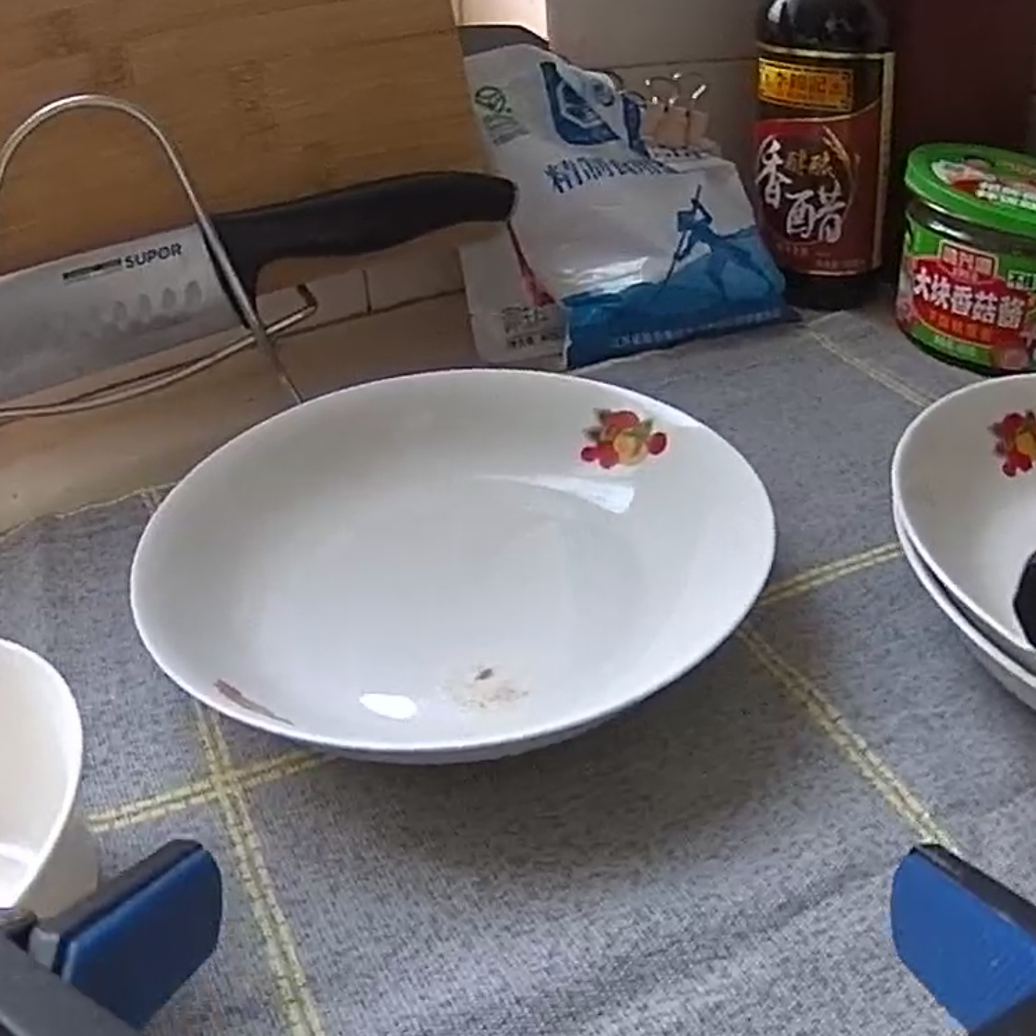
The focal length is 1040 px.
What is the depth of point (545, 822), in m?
0.248
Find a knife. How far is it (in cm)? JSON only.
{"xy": [128, 297], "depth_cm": 36.1}
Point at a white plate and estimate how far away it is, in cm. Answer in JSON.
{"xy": [449, 563], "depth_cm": 32.2}
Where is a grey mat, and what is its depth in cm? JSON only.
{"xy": [572, 823], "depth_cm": 24.6}
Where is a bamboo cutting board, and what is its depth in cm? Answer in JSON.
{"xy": [46, 92], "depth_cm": 33.0}
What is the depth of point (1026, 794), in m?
0.244
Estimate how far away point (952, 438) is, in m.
0.314
